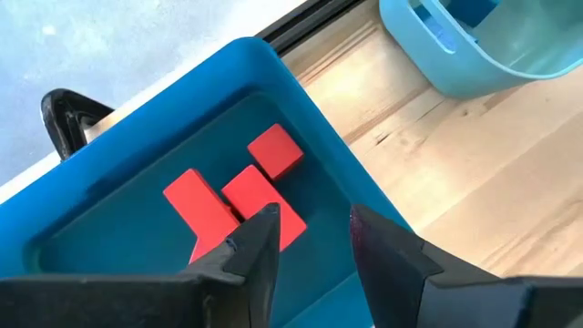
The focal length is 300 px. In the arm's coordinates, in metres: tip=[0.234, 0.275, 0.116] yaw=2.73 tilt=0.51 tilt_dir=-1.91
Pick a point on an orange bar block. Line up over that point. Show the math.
Orange bar block: at (199, 205)
Going straight down, the gripper lands at: (313, 216)
Error right in the picture ≈ -0.074 m
Error up in the picture ≈ 0.008 m
Picture right, in the arm's axes = (cos(yaw), sin(yaw)) = (cos(2.73), sin(2.73)) = (-0.916, 0.400)
Picture up, in the arm's axes = (-sin(yaw), cos(yaw)) = (-0.400, -0.916)
Move = error right × picture right + error up × picture up = -0.074 × (-0.916, 0.400) + 0.008 × (-0.400, -0.916) = (0.065, -0.037) m
Target = tip + move = (0.234, 0.275) + (0.065, -0.037) = (0.299, 0.238) m
Length of the move = √(0.065² + (-0.037)²) = 0.075 m
Lined up to begin with (within 0.02 m)? 0.075 ≥ 0.02, so no
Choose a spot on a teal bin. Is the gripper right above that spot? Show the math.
Teal bin: at (521, 48)
Going straight down, the gripper lands at: (313, 216)
Error right in the picture ≈ 0.176 m
Error up in the picture ≈ 0.137 m
Picture right, in the arm's axes = (cos(yaw), sin(yaw)) = (cos(2.73), sin(2.73)) = (-0.916, 0.400)
Picture up, in the arm's axes = (-sin(yaw), cos(yaw)) = (-0.400, -0.916)
Move = error right × picture right + error up × picture up = 0.176 × (-0.916, 0.400) + 0.137 × (-0.400, -0.916) = (-0.216, -0.055) m
Target = tip + move = (0.234, 0.275) + (-0.216, -0.055) = (0.018, 0.220) m
Length of the move = √((-0.216)² + (-0.055)²) = 0.223 m
Lined up (within 0.02 m)? 0.223 ≥ 0.02, so no
